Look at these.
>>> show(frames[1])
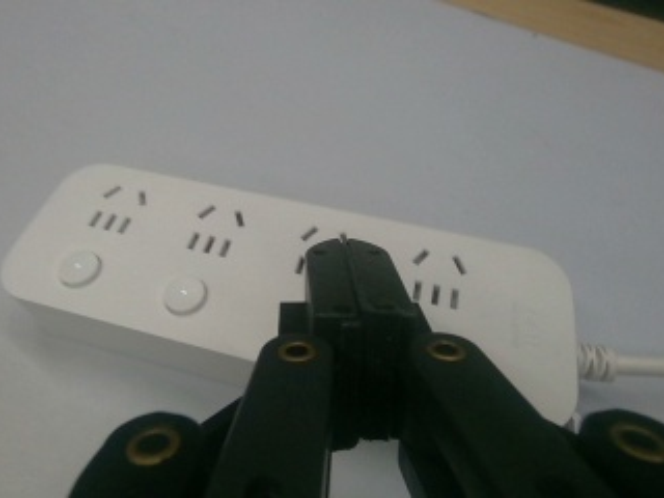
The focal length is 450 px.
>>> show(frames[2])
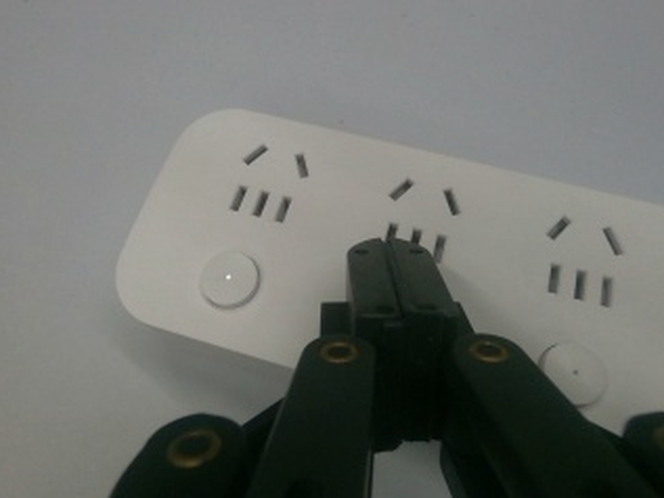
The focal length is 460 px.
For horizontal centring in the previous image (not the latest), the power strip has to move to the right.
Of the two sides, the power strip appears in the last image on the right.
